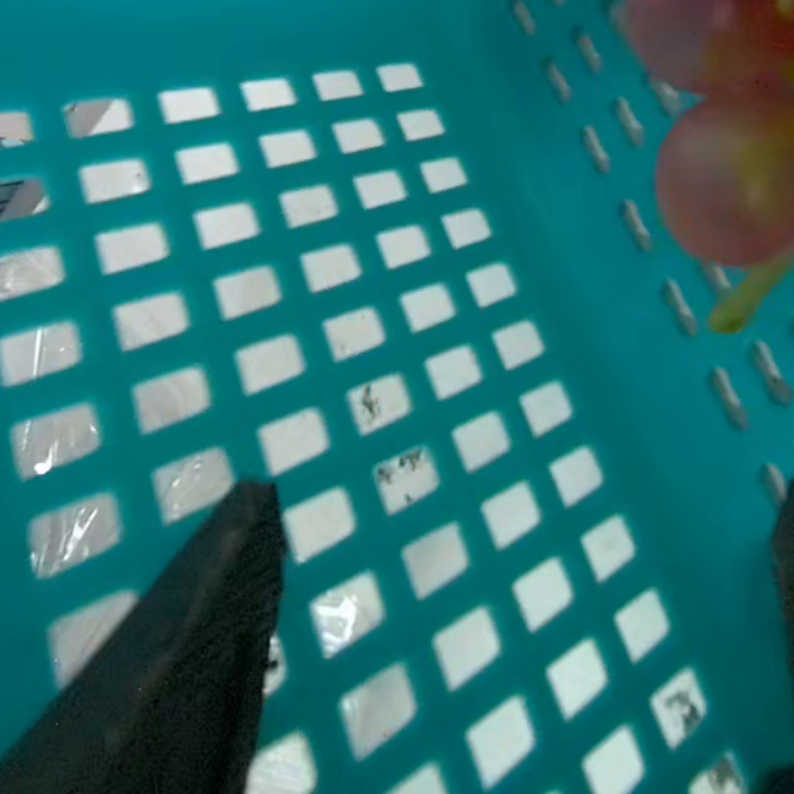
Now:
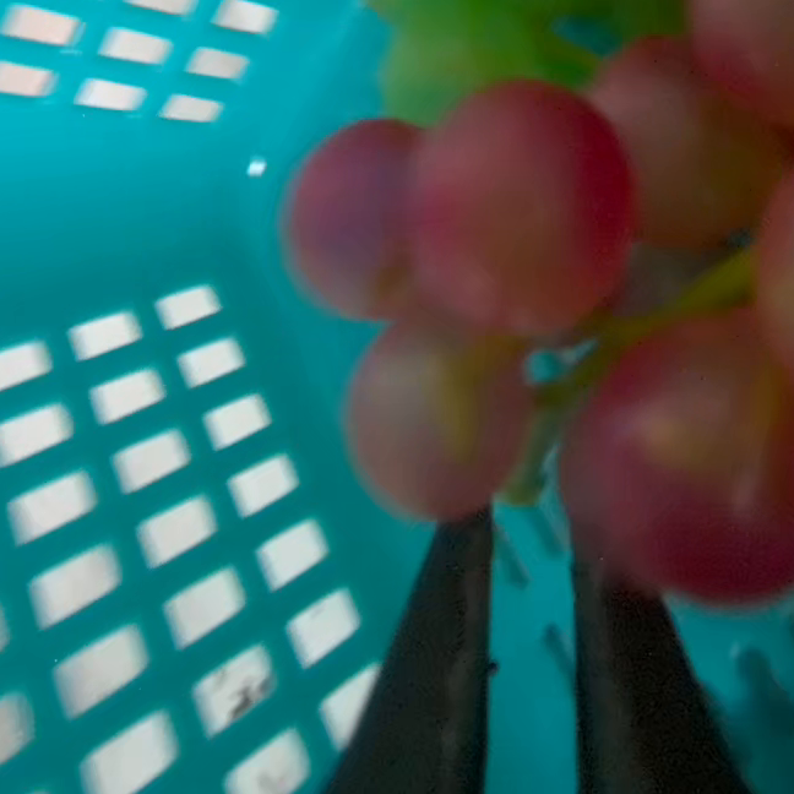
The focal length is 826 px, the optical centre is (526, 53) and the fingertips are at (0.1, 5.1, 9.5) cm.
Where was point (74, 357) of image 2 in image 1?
[317, 98]
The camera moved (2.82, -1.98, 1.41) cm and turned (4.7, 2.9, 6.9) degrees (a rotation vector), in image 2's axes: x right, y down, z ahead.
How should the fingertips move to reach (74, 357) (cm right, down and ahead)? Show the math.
In image 1: (317, 98)
Lens distortion: small
Without the rotation = (317, 98) rotated by (-4.7, -2.9, -6.9) degrees = (281, 195)
Shift in x = 281 - 74 = 207 px
Pixels from centre = 281 - 526 = -245 px
Depth = (focal length * move right - pixels from centre * move ahead) / shift = (826 * 2.82 - (-245) * 1.41) / 207 = (2329.32 - (-345.45)) / 207 = 2674.77 / 207 = 12.9 cm
Right of the camera: about -7.1 cm
Down from the camera: about 4.4 cm
Offset = (right, down, depth) - fingertips = (-7.1, 4.4, 12.9) - (0.1, 5.1, 9.5) = (-7.2, -0.7, 3.4) cm
Is that point where the fingertips would close? no
